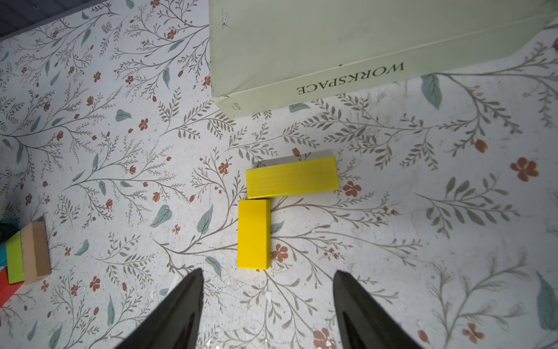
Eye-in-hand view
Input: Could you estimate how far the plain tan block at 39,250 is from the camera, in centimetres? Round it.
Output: Roughly 27 cm
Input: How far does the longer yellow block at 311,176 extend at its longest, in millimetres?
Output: Roughly 89 mm
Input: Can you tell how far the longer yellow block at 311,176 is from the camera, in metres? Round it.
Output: Roughly 0.18 m
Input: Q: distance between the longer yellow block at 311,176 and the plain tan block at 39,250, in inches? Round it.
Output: Roughly 15 in
